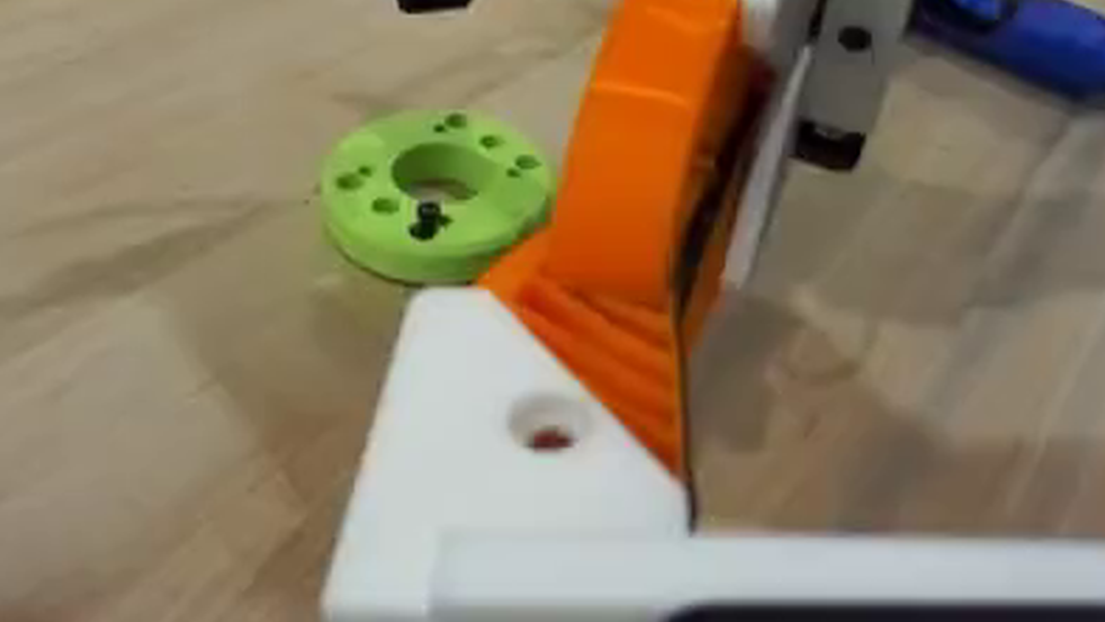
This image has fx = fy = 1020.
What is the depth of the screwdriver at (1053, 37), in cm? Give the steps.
Physical size ≈ 4.8 cm
Opposite edges: (1030, 84), (1070, 3)
Apparent size = √((1070 - 1030)² + (84 - 3)²) = 90 px
Depth = focal length · physical size / apparent size = 1020 · 4.8 / 90 = 54.4 cm
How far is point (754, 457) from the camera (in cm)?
34.4
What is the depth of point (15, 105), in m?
0.415
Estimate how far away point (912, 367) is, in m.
0.390
